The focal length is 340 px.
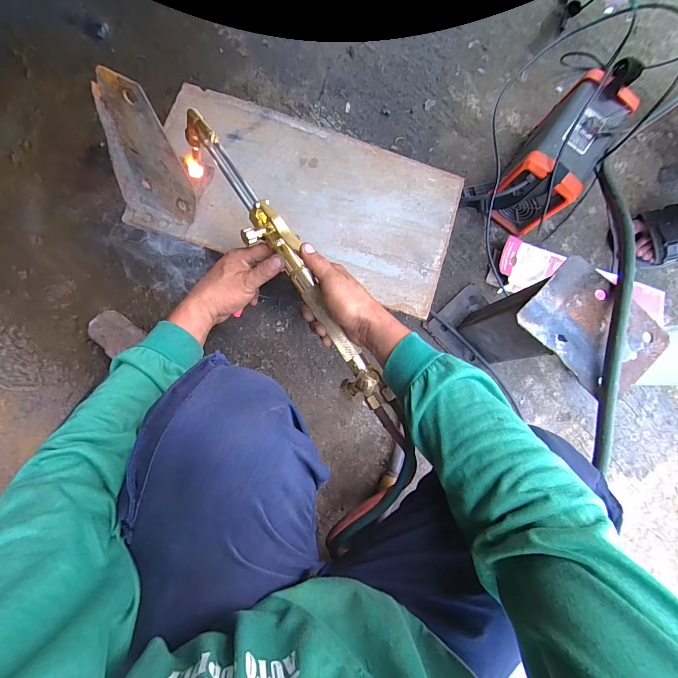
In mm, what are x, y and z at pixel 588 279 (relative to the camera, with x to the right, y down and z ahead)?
(338, -80, 458)

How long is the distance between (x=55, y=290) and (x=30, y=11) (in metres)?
0.660

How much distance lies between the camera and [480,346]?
0.648 metres

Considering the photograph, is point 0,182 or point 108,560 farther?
point 0,182

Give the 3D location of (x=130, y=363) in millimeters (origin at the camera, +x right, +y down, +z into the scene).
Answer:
(-213, 25, 345)

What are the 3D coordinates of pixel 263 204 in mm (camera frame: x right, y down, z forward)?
(-94, -167, 421)

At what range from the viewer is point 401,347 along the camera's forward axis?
0.350m

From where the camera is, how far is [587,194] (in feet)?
2.511

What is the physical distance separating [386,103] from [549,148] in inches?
14.76

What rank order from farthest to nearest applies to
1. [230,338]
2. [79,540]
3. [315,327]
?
[230,338] > [315,327] > [79,540]

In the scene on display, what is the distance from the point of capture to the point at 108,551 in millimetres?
239

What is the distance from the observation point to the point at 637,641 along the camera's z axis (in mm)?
177

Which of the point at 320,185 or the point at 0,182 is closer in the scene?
the point at 320,185

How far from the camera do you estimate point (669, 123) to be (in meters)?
0.854

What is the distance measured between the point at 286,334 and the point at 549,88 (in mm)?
863

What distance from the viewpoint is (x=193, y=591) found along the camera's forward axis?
0.255 metres

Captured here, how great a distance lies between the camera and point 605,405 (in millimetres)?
420

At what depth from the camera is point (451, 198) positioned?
1.900 feet

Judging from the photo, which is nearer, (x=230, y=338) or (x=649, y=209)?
(x=230, y=338)

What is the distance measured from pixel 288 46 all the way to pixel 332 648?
1046mm

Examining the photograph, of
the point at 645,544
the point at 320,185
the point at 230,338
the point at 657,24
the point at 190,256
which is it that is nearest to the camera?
the point at 190,256

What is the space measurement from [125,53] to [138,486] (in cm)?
95.5

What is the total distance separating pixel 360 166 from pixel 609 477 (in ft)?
2.730
